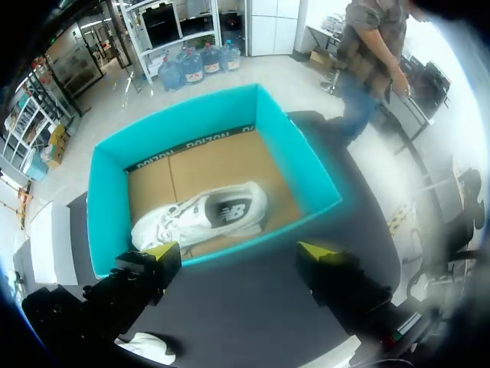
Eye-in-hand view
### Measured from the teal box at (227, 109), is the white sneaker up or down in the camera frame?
Down.

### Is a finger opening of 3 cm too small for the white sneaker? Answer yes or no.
Yes.

